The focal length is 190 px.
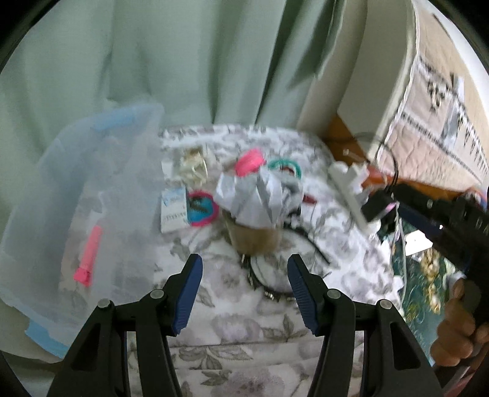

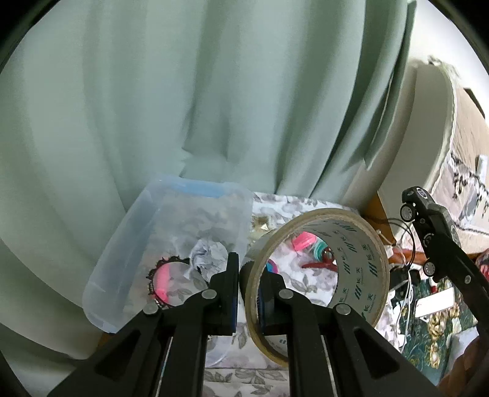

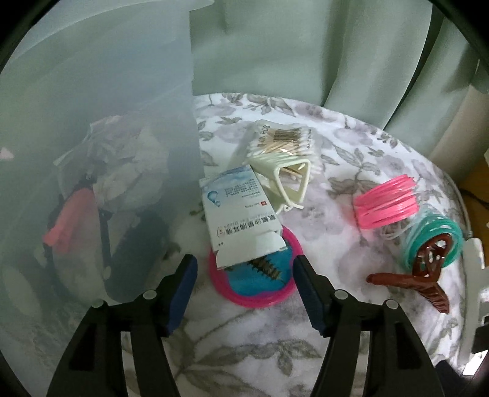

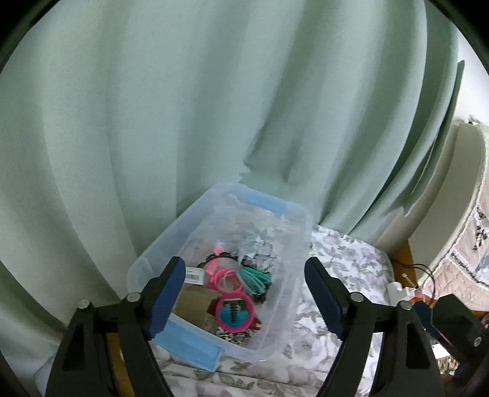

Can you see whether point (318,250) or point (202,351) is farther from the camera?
point (318,250)
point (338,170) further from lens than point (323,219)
no
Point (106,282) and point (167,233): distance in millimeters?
175 mm
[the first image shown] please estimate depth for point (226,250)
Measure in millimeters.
281 mm
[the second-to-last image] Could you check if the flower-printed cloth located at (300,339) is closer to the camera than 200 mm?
yes
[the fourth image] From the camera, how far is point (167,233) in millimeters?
260 mm
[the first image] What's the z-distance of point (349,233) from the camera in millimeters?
323 mm
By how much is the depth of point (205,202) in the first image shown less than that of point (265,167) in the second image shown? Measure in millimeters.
193 mm
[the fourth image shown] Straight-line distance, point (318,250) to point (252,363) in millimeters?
360 mm
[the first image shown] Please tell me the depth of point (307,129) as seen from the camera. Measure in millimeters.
506 mm
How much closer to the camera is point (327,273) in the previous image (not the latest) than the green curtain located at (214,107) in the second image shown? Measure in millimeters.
246 mm
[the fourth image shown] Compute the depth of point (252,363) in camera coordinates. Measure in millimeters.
247 mm
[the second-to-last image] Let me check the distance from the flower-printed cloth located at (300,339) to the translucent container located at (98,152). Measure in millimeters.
190 mm
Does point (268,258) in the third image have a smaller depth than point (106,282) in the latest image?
yes
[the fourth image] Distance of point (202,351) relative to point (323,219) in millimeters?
507 mm
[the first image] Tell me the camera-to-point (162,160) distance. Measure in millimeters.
381 mm
